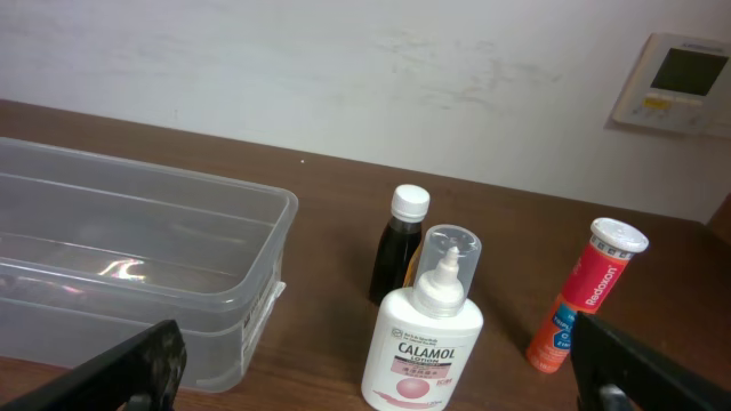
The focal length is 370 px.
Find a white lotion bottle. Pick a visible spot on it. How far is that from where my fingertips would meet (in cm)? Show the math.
Where the fingertips would meet: pixel (361, 340), depth ~ 9.5 cm
White lotion bottle: pixel (430, 319), depth ~ 21.2 cm
Forward = object depth - fingertip depth = 21.2 - 9.5 = 11.7 cm
Right of the fingertips ~ 3.9 cm
Down from the fingertips ~ 3.1 cm
Total distance = sqrt(forward**2 + right**2 + down**2) = sqrt(11.7**2 + 3.9**2 + 3.1**2) = 12.7 cm
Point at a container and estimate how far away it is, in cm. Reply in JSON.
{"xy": [143, 243], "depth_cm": 34.6}
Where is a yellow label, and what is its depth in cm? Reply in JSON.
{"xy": [653, 103], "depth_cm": 52.9}
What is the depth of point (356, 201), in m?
0.511
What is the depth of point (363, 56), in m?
0.558
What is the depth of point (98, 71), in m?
0.602
